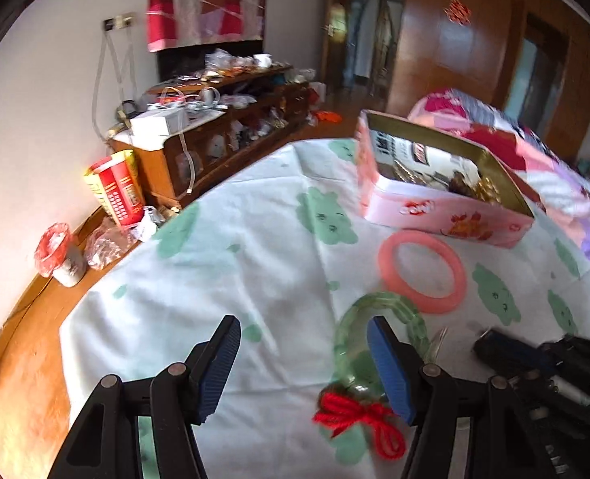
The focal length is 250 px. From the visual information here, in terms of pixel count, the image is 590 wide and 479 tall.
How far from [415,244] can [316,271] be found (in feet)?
0.306

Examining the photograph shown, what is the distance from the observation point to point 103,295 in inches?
5.32

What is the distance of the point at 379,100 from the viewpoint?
119.98 inches

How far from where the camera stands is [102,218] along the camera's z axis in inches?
38.90

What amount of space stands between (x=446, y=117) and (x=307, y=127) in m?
1.305

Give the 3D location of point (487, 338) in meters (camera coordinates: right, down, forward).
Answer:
(0.128, 0.064, 0.119)

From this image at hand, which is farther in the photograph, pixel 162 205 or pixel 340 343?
pixel 162 205

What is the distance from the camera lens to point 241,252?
16.7 centimetres

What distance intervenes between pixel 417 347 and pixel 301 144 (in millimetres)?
241

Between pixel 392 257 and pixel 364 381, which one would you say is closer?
pixel 364 381

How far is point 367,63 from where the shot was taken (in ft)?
10.427

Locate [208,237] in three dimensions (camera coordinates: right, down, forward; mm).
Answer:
(-63, -2, 174)

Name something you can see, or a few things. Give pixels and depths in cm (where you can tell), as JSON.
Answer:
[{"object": "cluttered wooden cabinet", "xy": [203, 138], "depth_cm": 101.0}, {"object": "pink tin box", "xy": [441, 209], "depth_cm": 18.2}, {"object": "red string bow", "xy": [357, 415]}, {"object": "pink bangle", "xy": [421, 271]}, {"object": "floral quilt", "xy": [543, 159]}, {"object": "green bangle", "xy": [414, 325]}]

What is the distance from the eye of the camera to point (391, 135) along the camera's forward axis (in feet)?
0.939

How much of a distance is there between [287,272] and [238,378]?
7.5 centimetres

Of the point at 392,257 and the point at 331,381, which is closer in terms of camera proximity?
the point at 331,381

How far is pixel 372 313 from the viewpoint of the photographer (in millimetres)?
145

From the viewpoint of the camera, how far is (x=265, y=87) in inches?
55.48
